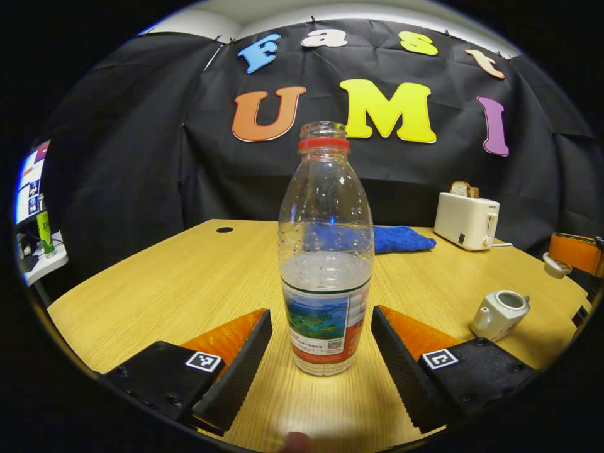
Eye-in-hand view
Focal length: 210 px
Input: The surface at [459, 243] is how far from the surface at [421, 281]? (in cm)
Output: Approximately 24.9 cm
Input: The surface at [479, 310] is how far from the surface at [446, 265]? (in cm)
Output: Approximately 20.9 cm
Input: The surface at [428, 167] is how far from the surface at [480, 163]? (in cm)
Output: Approximately 24.7 cm
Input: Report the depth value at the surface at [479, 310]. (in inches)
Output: Approximately 5.0 in
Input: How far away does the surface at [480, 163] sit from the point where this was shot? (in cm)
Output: Approximately 48.1 cm
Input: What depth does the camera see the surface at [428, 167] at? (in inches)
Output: Approximately 21.1 in
